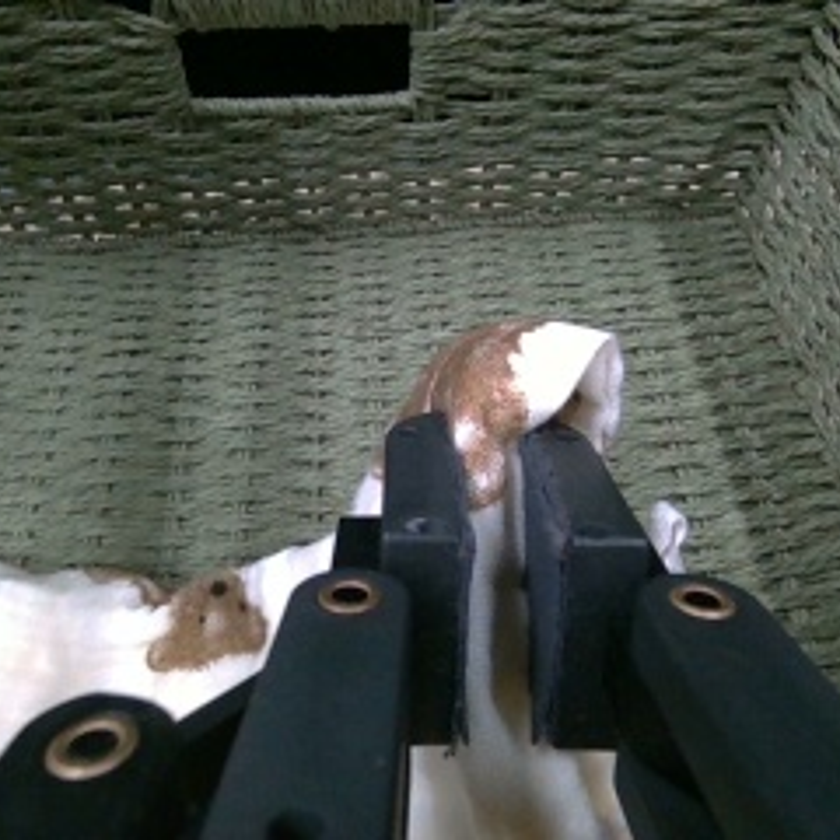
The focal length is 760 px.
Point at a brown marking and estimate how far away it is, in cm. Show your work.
Pixel: (218, 628)
Edges: (189, 585), (213, 662)
Span in the image = √((213 - 189)² + (662 - 585)²) = 81 px
Physical span ≈ 2.5 cm
Distance from the camera = focal length · physical span / span in the image = 760 · 2.5 / 81 = 23.5 cm
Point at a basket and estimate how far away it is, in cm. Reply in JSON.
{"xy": [78, 288], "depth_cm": 32.4}
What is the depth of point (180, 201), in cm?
32.0
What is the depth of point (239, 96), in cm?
29.2
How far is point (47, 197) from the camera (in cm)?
31.3
